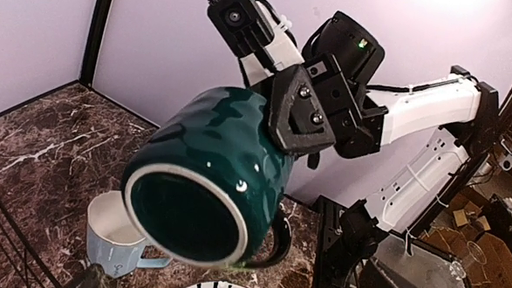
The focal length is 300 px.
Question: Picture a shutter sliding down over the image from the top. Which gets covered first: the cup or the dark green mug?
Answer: the dark green mug

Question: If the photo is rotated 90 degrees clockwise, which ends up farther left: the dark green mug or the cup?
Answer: the cup

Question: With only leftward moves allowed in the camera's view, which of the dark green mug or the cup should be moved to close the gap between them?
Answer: the dark green mug

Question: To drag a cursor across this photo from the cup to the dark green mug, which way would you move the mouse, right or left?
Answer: right

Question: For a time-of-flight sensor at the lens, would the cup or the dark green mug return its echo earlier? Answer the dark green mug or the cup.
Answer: the dark green mug

